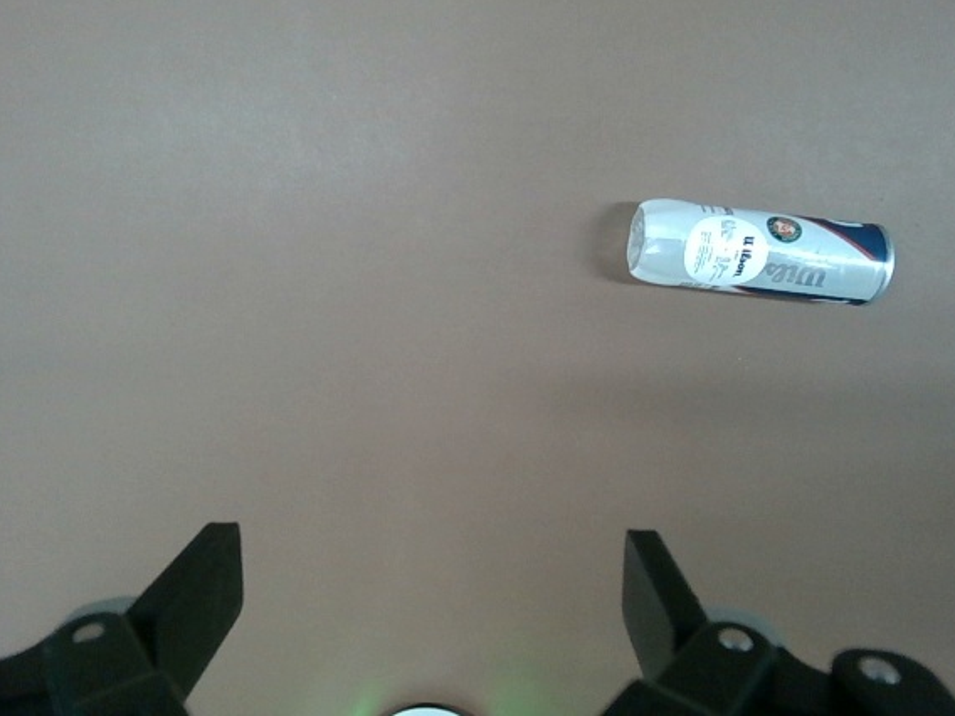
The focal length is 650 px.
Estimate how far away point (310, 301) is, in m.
0.636
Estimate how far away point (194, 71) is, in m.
0.601
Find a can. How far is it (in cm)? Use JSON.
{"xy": [759, 252], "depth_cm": 54.6}
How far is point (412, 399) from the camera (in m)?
0.651
